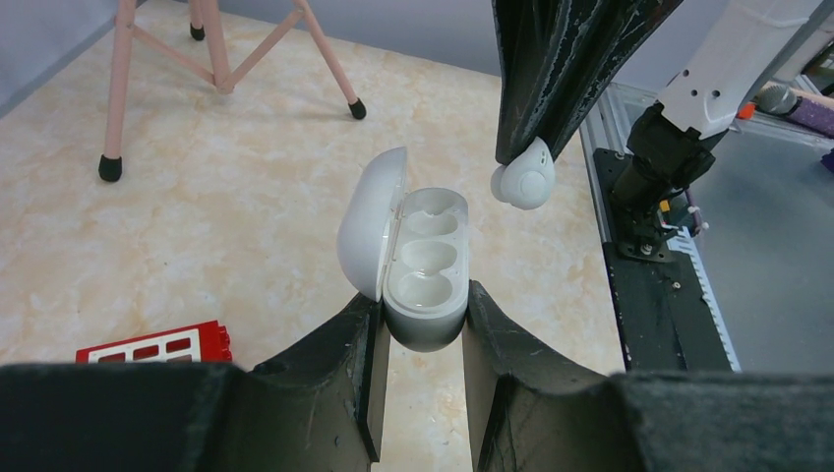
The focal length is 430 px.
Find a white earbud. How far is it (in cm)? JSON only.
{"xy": [522, 181], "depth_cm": 12.7}
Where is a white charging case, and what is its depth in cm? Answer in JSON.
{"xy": [403, 230], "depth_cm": 13.4}
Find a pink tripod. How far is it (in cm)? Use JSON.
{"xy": [207, 29], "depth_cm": 46.6}
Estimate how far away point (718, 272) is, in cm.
52.5
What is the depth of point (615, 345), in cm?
43.6
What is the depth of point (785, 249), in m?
0.578
